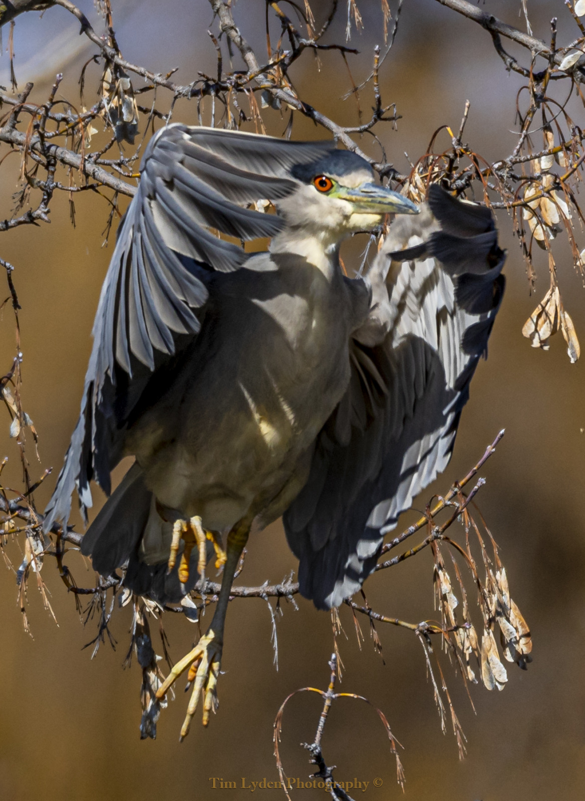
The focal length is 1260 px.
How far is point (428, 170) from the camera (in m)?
0.88
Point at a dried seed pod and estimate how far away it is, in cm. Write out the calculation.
Position in the image: (492, 663)
Opposite edges: (486, 629), (499, 689)
Size in pixels = sqrt((499 - 486)**2 + (689 - 629)**2) = 61 px
Real size ~ 4.3 cm
Depth = focal length * real size / size in pixels = 1260 * 4.3 / 61 = 88.8 cm
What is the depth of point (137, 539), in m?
0.96
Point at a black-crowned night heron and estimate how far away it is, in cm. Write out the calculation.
Position in the image: (272, 370)
Opposite edges: (161, 692), (363, 163)
Size in pixels = sqrt((363 - 161)**2 + (692 - 163)**2) = 566 px
Real size ~ 38.5 cm
Depth = focal length * real size / size in pixels = 1260 * 38.5 / 566 = 85.7 cm
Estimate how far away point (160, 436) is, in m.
0.89
